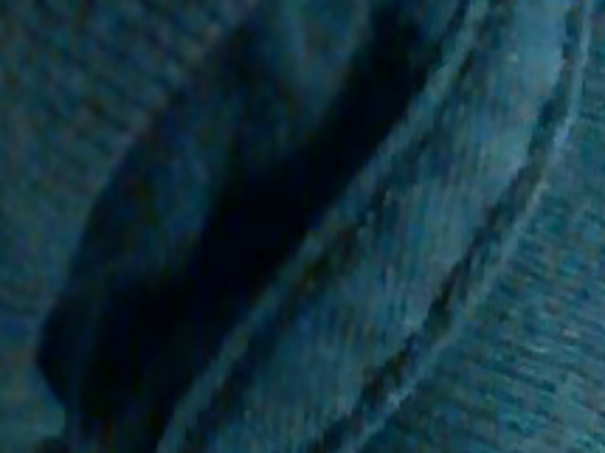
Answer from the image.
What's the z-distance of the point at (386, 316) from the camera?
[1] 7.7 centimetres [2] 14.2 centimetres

1

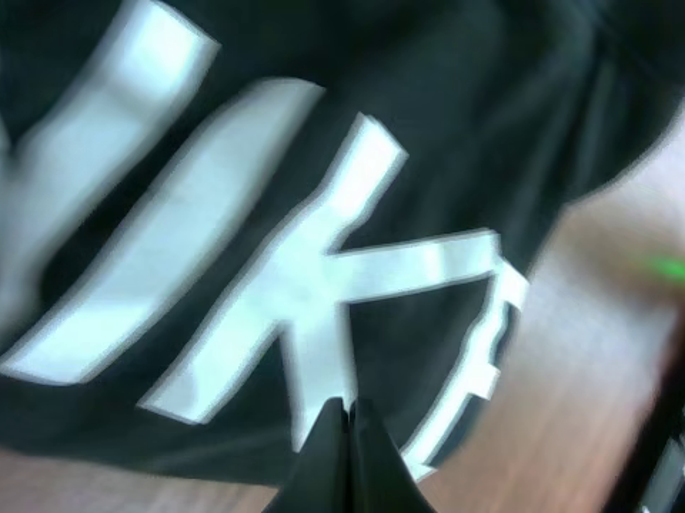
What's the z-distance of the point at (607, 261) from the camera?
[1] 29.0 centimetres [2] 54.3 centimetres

1

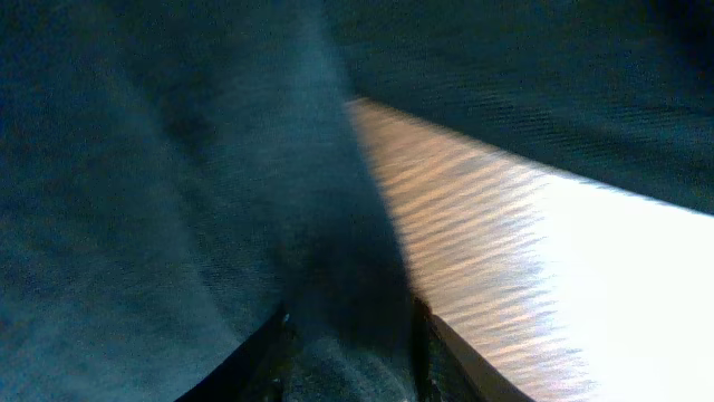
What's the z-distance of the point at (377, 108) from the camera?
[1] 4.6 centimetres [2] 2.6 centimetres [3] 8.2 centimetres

3

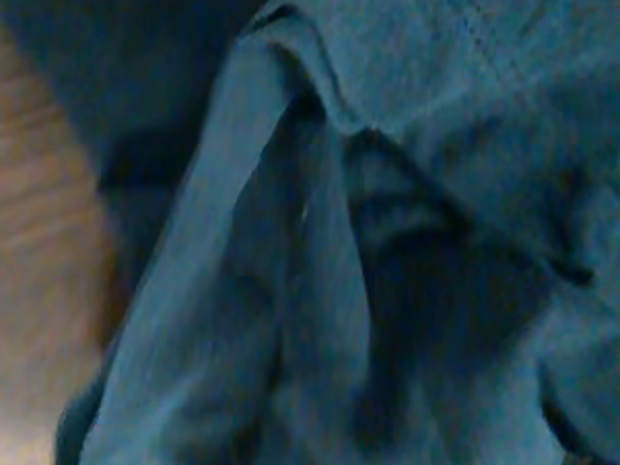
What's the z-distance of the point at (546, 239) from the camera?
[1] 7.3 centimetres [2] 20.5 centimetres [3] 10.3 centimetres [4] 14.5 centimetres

4

